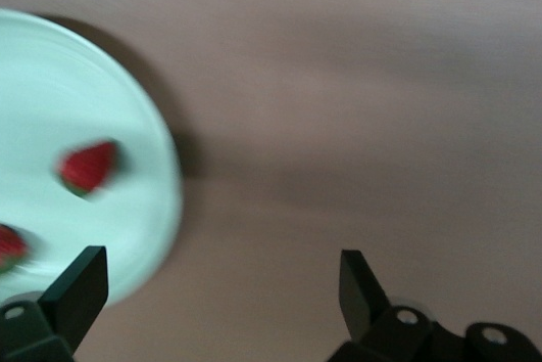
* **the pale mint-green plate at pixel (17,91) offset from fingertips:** left by 134 millimetres / up by 74 millimetres / forward by 88 millimetres
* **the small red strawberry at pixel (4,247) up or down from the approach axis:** down
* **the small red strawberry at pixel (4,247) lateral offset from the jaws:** left by 155 millimetres
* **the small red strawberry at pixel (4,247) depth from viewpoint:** 265 millimetres
